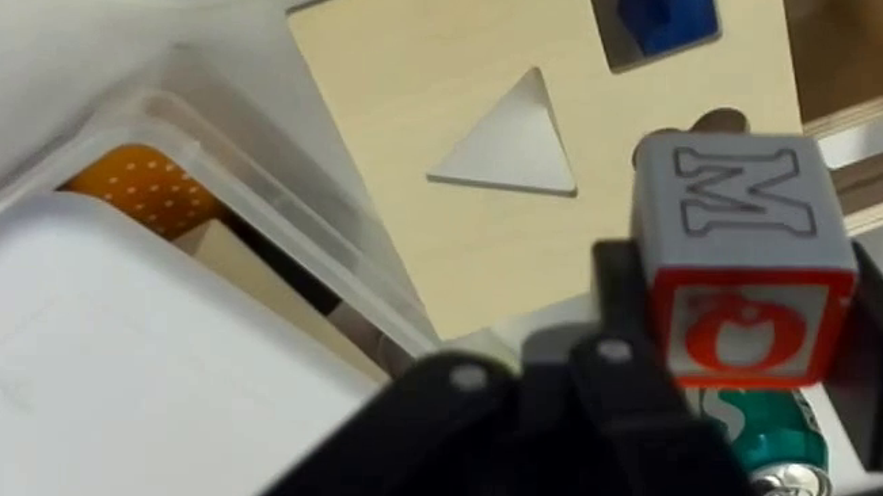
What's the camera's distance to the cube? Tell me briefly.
Looks like 16.0 cm.
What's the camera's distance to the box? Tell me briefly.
Looks like 27.2 cm.
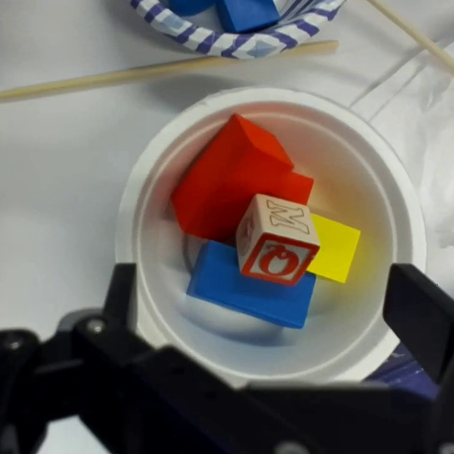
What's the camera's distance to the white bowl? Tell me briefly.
Looks like 21.4 cm.
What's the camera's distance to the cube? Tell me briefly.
Looks like 21.4 cm.
